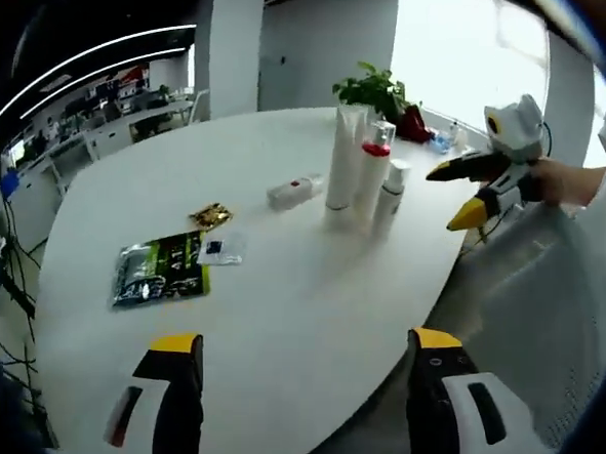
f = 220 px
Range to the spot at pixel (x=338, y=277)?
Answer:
26.7 cm.
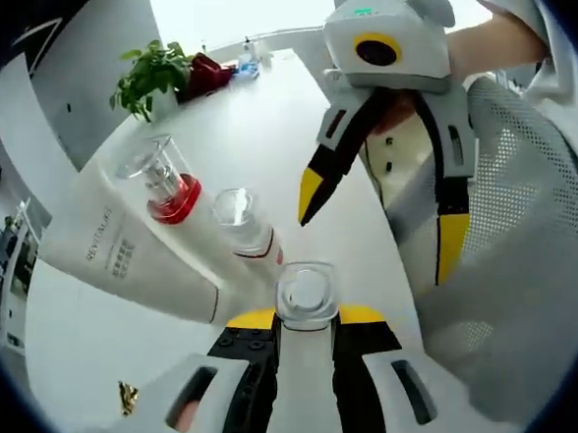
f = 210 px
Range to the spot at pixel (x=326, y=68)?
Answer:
172.7 cm.
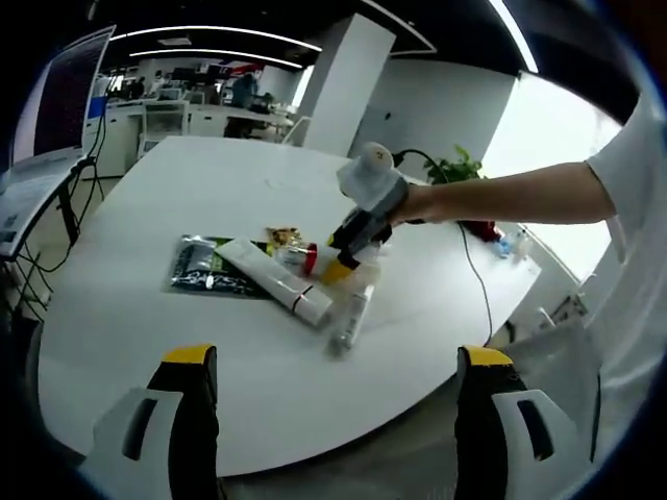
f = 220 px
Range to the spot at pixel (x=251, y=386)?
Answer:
18.0 cm.
